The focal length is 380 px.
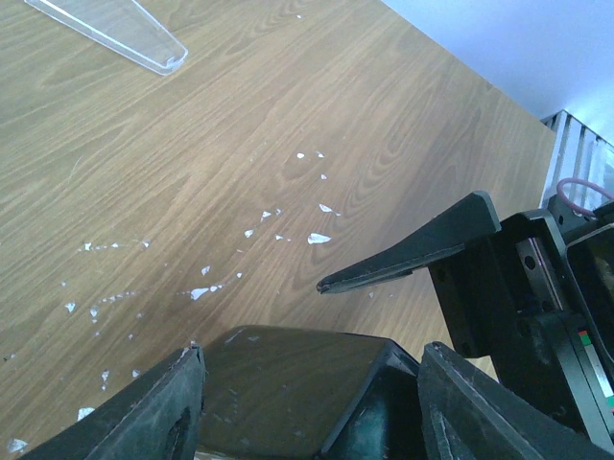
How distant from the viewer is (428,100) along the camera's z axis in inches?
19.43

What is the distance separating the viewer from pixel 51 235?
26.6 cm

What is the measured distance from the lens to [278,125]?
38.5cm

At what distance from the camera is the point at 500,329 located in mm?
170

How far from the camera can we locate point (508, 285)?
6.62 inches

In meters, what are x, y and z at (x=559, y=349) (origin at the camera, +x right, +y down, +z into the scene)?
(0.096, 0.044, 0.141)

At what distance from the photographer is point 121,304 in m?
0.263

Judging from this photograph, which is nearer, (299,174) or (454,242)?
(454,242)

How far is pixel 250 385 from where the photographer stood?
133 mm

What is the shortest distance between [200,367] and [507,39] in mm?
663

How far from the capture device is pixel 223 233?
31.2cm

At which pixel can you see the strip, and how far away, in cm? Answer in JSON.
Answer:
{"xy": [115, 24], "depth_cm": 36.9}

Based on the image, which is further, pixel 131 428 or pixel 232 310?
pixel 232 310

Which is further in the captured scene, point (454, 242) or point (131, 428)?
point (454, 242)

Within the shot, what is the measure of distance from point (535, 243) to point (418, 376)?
0.102 m

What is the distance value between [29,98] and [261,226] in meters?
0.217

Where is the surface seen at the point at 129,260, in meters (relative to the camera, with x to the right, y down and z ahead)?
(-0.130, 0.019, 0.278)

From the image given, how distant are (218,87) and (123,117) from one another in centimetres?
10.0
